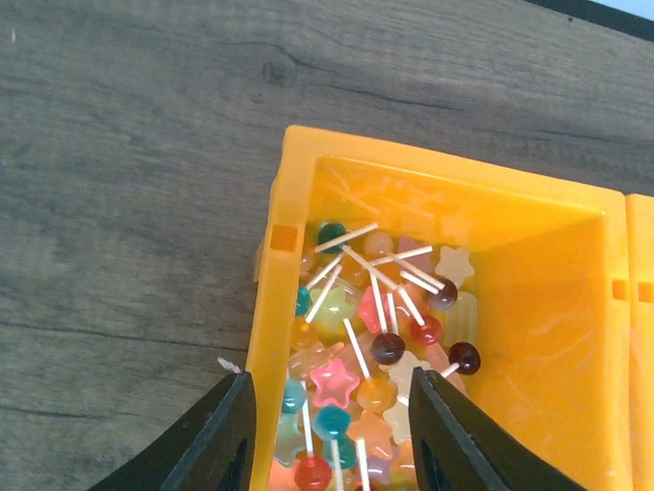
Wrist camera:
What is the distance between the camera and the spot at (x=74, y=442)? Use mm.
156 mm
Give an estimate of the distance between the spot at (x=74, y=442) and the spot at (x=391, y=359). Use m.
0.13 m
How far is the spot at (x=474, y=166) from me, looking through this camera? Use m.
0.13 m
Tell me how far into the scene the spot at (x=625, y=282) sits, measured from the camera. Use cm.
13 cm
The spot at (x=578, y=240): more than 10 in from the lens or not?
No
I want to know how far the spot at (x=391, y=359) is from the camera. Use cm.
17 cm
